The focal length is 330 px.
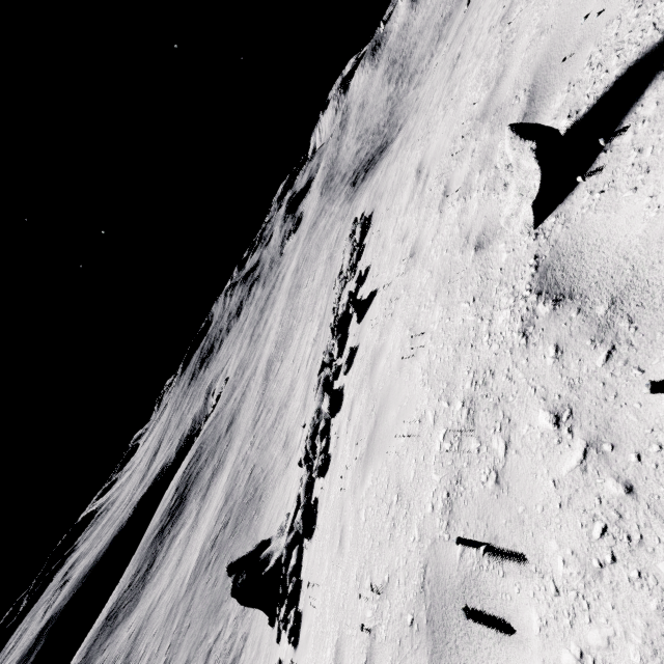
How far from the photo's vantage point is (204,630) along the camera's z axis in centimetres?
2027

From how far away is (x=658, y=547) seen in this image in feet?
3.67

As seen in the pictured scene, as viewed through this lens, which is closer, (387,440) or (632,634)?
(632,634)

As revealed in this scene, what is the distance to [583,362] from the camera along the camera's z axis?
65.4 inches

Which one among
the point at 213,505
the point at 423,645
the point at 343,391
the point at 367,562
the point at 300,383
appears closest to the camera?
the point at 423,645

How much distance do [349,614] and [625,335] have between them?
3737 millimetres

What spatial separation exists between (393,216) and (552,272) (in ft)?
27.9

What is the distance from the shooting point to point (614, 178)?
1882 mm

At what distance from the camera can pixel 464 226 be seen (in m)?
3.94

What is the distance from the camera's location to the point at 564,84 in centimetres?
279

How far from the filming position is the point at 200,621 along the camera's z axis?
2133 cm

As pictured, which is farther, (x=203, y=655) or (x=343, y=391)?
(x=203, y=655)

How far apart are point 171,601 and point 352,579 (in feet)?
123

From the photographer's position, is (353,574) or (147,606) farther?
(147,606)

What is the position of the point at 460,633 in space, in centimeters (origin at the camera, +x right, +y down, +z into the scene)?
(71, 167, 184)

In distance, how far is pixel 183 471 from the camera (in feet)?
221

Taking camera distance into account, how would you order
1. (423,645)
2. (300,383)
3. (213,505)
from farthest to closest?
(213,505) → (300,383) → (423,645)

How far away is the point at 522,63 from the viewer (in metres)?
3.92

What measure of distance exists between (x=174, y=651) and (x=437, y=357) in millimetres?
31302

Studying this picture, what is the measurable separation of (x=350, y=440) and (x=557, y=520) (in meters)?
4.58

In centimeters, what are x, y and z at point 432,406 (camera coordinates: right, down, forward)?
(95, 70, 314)

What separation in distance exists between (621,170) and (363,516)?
3892 millimetres

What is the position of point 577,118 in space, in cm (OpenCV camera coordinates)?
(180, -157, 244)
